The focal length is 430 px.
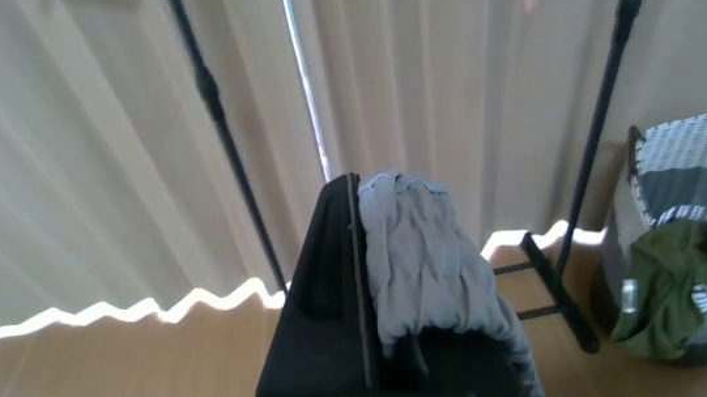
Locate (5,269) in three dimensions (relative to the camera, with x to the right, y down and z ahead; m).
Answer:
(-1.050, 0.215, 1.228)

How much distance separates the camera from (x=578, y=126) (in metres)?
1.112

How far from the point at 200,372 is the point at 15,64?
910 millimetres

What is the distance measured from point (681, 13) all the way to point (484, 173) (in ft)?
1.696

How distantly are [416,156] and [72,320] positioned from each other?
1.284 meters

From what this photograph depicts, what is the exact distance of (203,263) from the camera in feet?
4.224

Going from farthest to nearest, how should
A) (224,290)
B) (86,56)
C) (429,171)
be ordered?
(224,290), (429,171), (86,56)

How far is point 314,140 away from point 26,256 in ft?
3.068

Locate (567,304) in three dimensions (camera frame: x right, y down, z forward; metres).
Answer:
(0.590, 0.294, 1.201)

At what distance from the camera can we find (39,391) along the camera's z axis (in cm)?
125.7

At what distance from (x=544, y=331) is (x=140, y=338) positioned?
4.010ft

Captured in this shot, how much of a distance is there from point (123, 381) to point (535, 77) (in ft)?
4.634

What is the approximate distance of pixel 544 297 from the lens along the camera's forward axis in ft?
4.106

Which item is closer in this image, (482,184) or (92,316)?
(482,184)

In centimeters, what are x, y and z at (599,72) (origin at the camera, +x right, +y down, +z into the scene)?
(56.4, -29.0, 101.4)

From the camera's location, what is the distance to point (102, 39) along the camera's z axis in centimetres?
81.0

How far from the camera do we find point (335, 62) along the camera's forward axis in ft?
3.066

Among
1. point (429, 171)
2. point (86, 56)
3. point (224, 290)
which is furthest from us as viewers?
point (224, 290)

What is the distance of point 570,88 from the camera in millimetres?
1040

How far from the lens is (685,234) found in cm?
78.7

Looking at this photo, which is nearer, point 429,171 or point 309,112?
point 309,112

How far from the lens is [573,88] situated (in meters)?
1.040
